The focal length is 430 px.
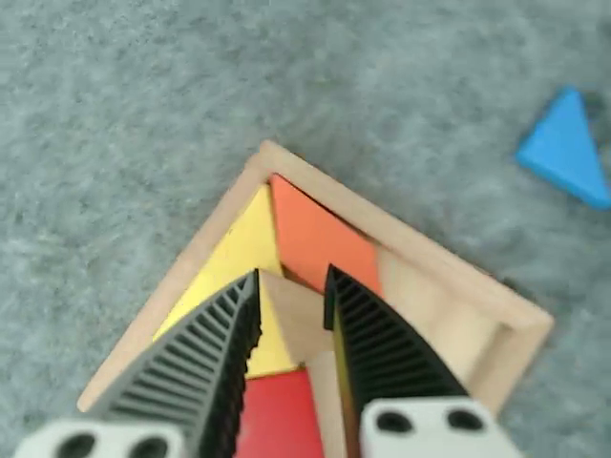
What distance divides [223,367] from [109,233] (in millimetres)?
99

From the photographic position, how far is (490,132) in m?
0.157

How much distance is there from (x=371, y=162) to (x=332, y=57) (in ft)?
0.145

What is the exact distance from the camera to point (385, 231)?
0.147m

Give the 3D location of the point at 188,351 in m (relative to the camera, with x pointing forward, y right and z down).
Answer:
(0.091, -0.023, 0.027)

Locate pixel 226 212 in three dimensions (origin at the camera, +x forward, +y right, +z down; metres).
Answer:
(0.154, -0.025, -0.004)

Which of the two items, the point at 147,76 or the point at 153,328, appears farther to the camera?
the point at 147,76

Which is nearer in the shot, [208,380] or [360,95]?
[208,380]

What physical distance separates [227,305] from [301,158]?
0.072 meters

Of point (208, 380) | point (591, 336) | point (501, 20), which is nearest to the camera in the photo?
point (208, 380)

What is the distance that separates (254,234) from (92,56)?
0.336ft

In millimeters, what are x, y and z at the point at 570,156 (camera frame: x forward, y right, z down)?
(145, 91, -23)

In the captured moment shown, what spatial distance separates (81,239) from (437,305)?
0.132 meters

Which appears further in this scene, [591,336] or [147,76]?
[147,76]

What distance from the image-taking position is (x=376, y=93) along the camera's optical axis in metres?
0.163

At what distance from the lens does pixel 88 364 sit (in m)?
0.159

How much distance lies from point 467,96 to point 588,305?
82mm

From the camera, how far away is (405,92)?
163mm

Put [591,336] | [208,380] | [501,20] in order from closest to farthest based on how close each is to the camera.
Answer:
[208,380]
[591,336]
[501,20]

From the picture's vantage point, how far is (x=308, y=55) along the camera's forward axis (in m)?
0.168

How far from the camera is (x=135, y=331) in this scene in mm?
151

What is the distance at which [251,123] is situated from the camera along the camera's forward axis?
0.166m

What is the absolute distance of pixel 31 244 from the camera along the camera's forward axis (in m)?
0.168
